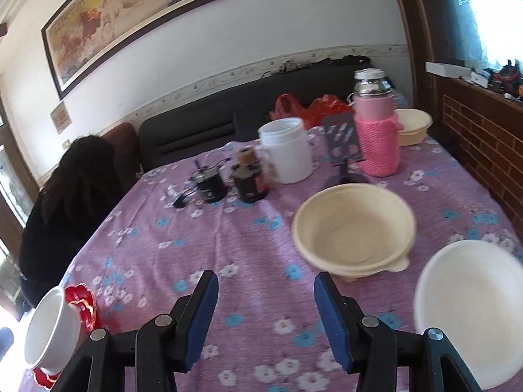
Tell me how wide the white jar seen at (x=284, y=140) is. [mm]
82
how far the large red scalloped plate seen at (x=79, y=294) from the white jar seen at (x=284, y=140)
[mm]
457
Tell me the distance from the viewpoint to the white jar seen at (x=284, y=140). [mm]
384
